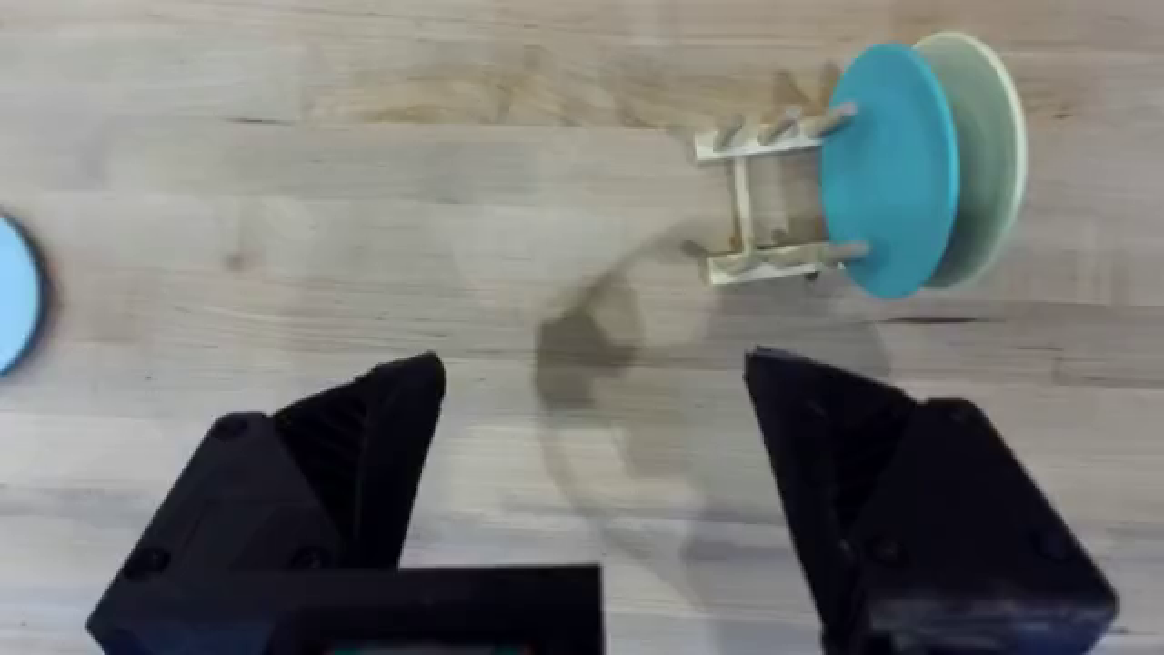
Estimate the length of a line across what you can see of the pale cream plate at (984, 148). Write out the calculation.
Physical size ~ 9.6 cm
Edges: (967, 36), (980, 272)
Size in the image = sqrt((980 - 967)**2 + (272 - 36)**2) = 236 px
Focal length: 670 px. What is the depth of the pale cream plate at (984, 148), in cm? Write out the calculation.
Depth = focal length * physical size / size in the image = 670 * 9.6 / 236 = 27.3 cm
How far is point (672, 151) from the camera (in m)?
0.378
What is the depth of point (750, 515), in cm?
38.3
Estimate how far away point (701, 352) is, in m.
0.382
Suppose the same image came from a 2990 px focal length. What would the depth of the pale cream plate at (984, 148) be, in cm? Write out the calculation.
Depth = focal length * physical size / size in the image = 2990 * 9.6 / 236 = 121.6 cm
